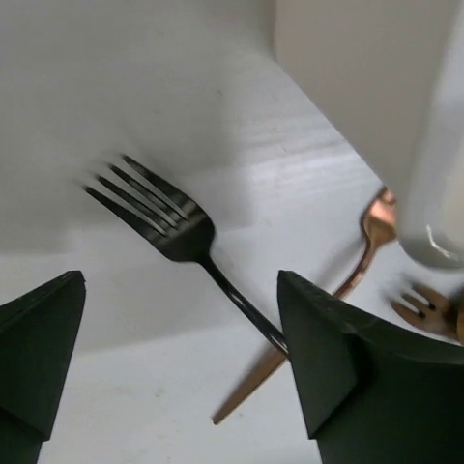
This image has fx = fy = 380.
Operator: If you subtract the horizontal image position of the copper spoon located at x=378, y=217 from that of the fork located at x=169, y=221, measured from the left edge, is the result positive?
Robot: no
Operator: If you kept only the pixel columns with index above width / 2, would the copper spoon located at x=378, y=217 still be visible?
Robot: yes
